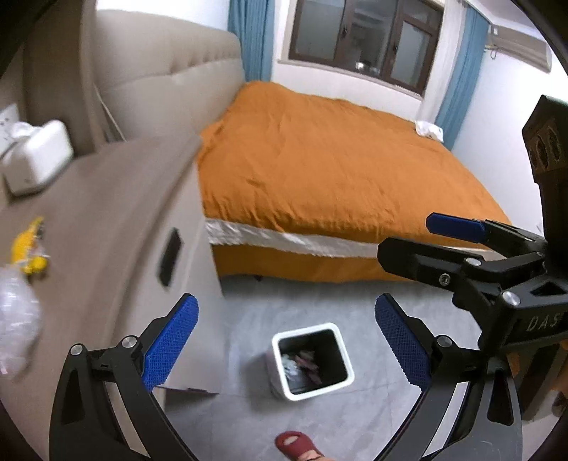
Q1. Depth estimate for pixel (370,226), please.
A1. 26.6 inches

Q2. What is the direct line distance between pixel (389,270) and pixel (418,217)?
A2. 29.2 inches

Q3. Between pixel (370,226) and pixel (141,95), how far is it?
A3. 31.1 inches

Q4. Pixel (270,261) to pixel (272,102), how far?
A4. 42.0 inches

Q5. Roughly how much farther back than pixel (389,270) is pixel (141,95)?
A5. 11.3 inches

